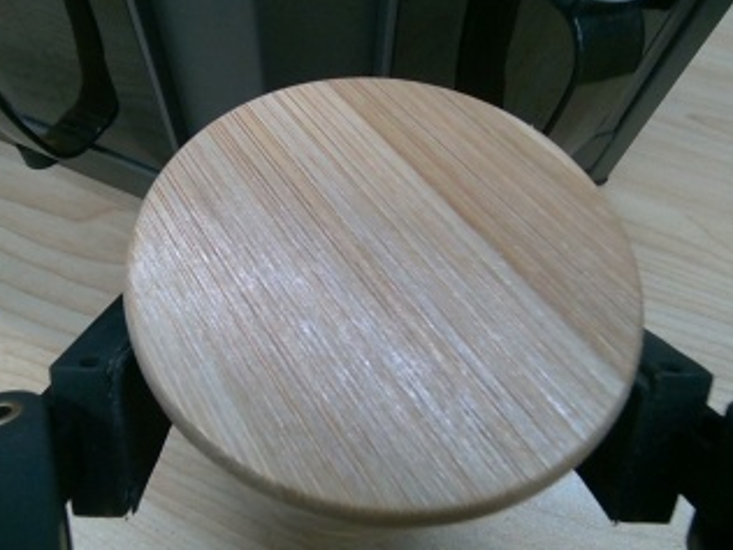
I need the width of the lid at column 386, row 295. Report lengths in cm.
6.8

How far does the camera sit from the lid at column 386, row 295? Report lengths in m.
0.066

